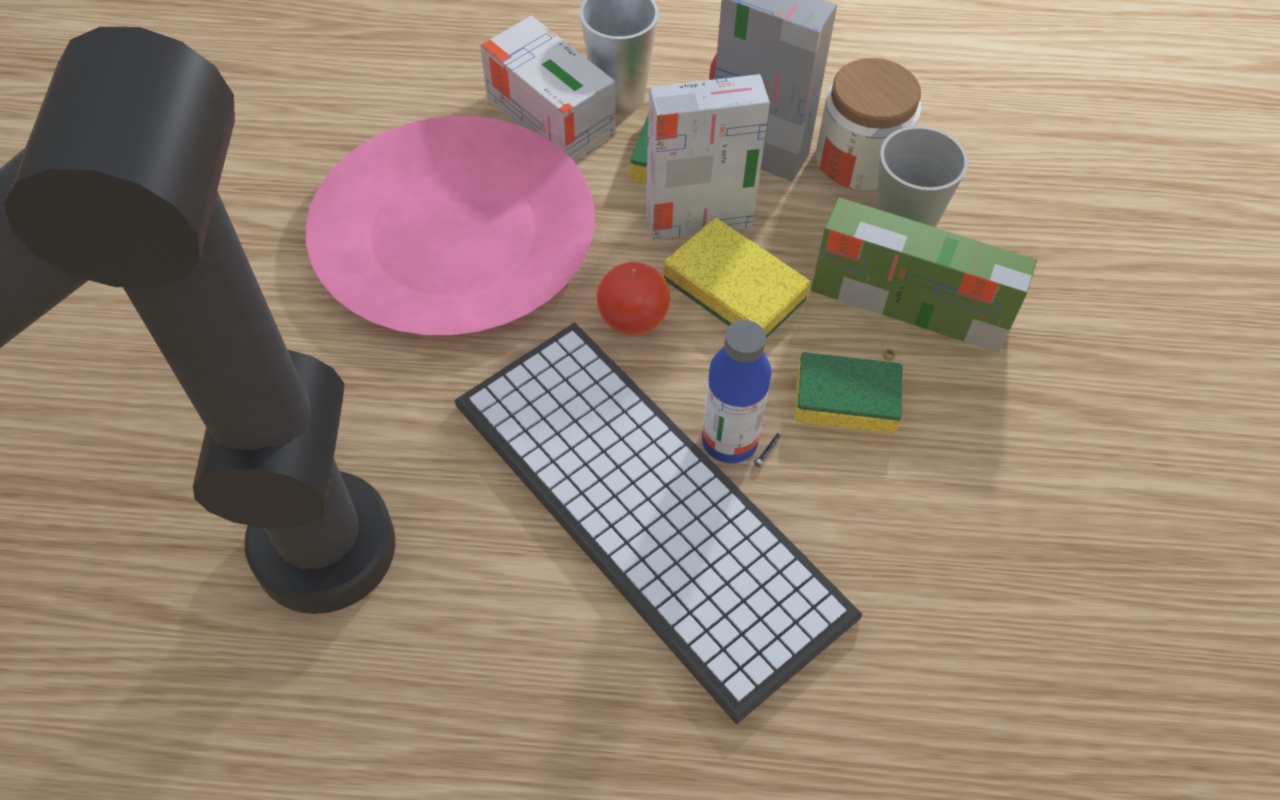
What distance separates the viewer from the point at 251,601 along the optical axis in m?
0.92

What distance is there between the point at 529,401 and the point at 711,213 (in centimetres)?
25.7

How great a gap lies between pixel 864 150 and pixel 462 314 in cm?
40.3

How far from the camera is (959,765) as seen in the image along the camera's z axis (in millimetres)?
859

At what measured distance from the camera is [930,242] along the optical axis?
1008 mm

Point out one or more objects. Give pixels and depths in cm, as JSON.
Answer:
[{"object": "sponge", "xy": [849, 392], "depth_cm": 99.9}, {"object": "bolt", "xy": [766, 451], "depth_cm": 99.0}]

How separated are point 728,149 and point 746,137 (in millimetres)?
19

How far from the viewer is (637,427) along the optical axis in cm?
99.2

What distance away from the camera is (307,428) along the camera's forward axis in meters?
0.77

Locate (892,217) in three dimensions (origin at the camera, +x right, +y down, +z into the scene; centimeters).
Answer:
(21.8, -15.8, 102.3)

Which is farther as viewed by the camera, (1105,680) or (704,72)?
(704,72)

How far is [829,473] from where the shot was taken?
987mm

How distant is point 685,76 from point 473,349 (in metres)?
0.40

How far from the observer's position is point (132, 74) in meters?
0.55

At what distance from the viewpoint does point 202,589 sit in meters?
0.92

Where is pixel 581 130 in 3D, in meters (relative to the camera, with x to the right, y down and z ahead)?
(-0.057, -0.261, 1.146)

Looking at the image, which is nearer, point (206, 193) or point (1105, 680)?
point (206, 193)

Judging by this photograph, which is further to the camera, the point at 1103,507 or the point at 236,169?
the point at 236,169
